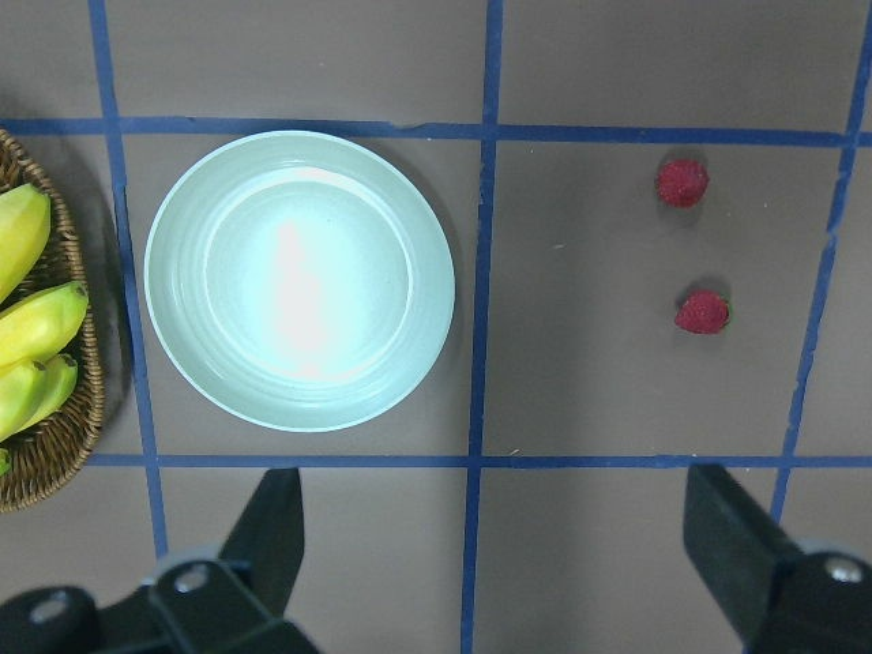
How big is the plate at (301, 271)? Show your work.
Physical size ≈ 19.5 cm
Opposite edges: (145, 281), (453, 281)
Size in pixels = 453 - 145 = 308 px
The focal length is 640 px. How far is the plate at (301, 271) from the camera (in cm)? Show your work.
Distance from the camera = focal length × physical size / size in pixels = 640 × 19.5 / 308 = 40.5 cm
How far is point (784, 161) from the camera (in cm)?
41.7
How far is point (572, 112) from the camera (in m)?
0.404
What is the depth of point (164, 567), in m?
0.491
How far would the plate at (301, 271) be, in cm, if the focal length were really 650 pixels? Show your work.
Distance from the camera = focal length × physical size / size in pixels = 650 × 19.5 / 308 = 41.2 cm
